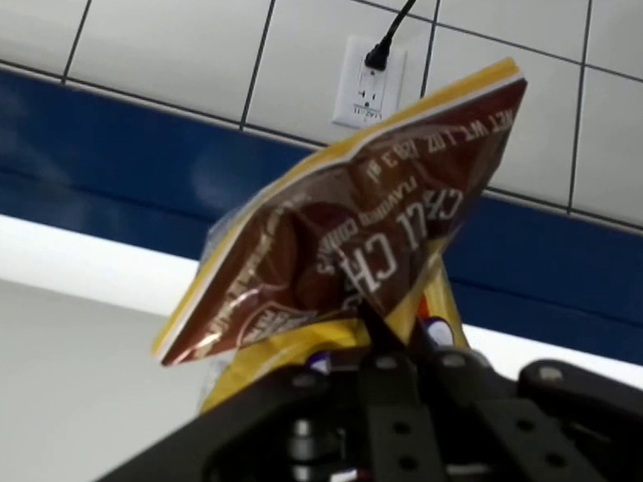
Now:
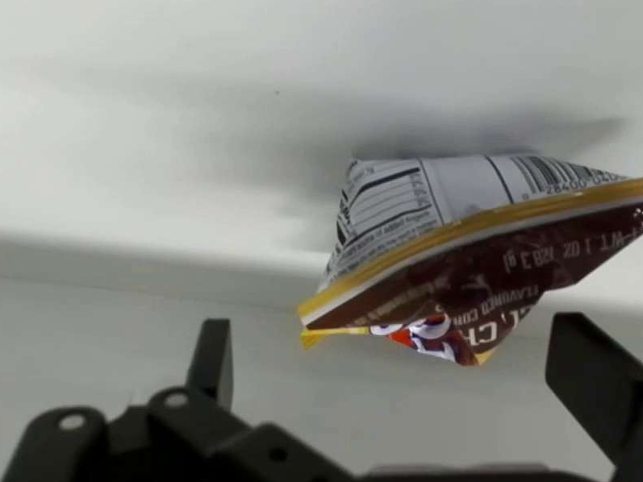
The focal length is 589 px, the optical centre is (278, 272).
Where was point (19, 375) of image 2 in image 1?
[7, 360]
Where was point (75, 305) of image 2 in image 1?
[48, 316]
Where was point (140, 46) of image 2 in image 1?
[98, 265]
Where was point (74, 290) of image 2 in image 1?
[49, 305]
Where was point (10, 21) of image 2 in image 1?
[33, 249]
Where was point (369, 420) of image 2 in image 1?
hidden
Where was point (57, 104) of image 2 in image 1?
[52, 264]
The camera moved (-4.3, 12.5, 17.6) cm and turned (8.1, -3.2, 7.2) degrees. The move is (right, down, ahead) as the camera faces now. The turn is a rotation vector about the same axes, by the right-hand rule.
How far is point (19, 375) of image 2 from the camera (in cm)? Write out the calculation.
Match in image 1: (7, 360)
Lens distortion: small
Corrected for the turn = (7, 360) rotated by (-8.1, 3.2, -7.2) degrees = (56, 476)
Disparity in y = 476 - 375 = 101 px
Pixels from centre = 476 - 272 = 204 px
Depth = (focal length * move down - pixels from centre * move ahead) / disparity = (589 * 12.5 - 204 * 17.6) / 101 = (7362.5 - 3590.4) / 101 = 3772.1 / 101 = 37.3 cm
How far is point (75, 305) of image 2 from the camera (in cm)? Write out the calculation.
Match in image 1: (48, 316)
Lens distortion: small
Corrected for the turn = (48, 316) rotated by (-8.1, 3.2, -7.2) degrees = (93, 426)
Disparity in y = 426 - 305 = 121 px
Pixels from centre = 426 - 272 = 154 px
Depth = (focal length * move down - pixels from centre * move ahead) / disparity = (589 * 12.5 - 154 * 17.6) / 121 = (7362.5 - 2710.4) / 121 = 4652.1 / 121 = 38.4 cm
